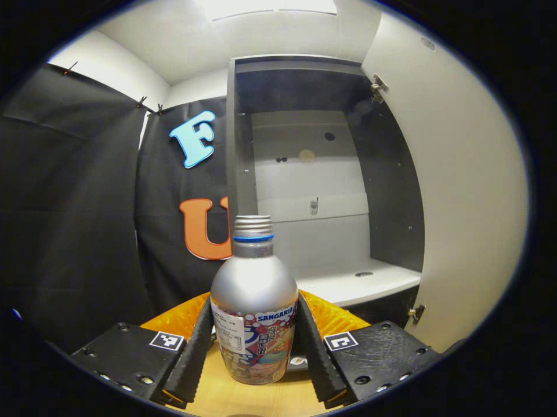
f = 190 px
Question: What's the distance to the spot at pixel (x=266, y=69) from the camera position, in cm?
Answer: 31 cm

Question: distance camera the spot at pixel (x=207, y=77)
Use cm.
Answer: 117 cm

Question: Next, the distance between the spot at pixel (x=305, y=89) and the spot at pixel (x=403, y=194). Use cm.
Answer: 41 cm

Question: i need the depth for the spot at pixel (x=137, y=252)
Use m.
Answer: 0.64 m

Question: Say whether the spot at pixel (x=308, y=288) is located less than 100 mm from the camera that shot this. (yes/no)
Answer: no

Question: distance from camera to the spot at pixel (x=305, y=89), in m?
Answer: 0.43 m

